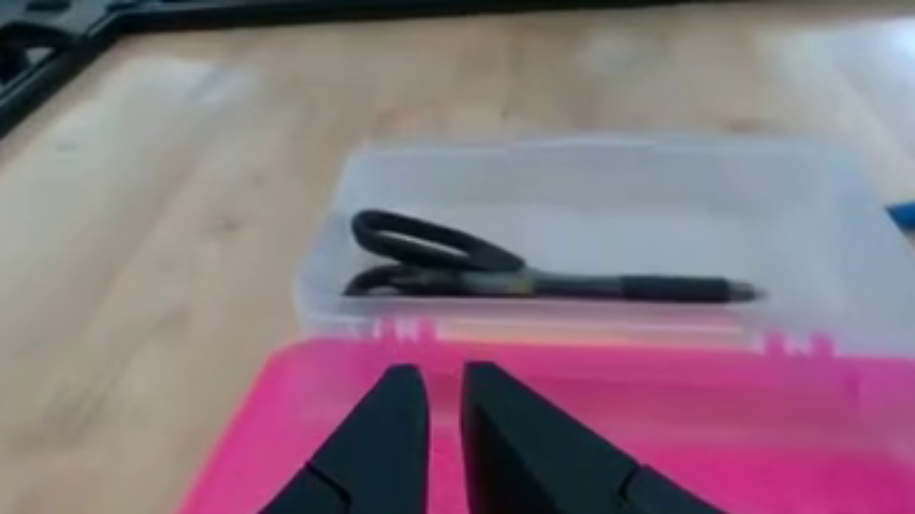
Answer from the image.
- gripper approach offset of the black pen at (605, 289): 19.3 cm
- gripper lateral delta to the black pen at (605, 289): Right: 8.4 cm
